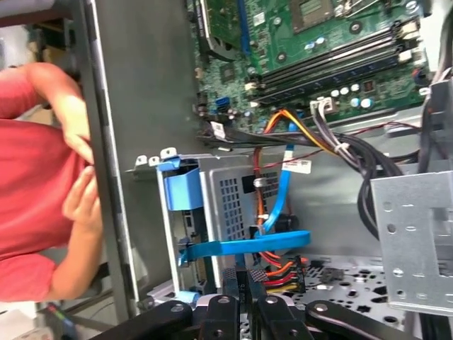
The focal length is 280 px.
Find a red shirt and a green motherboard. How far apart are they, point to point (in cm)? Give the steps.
Red shirt: pixel (39, 169), depth ≈ 67.6 cm
Green motherboard: pixel (294, 52), depth ≈ 29.4 cm
Difference in the image plane ≈ 53.6 cm
Depth difference = 67.6 - 29.4 = 38.2 cm
Total distance = sqrt(difference in the image plane^2 + depth difference^2) = sqrt(53.6^2 + 38.2^2) = 65.8 cm
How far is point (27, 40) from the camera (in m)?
1.844
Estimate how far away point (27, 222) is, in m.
0.649
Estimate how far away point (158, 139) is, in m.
0.302
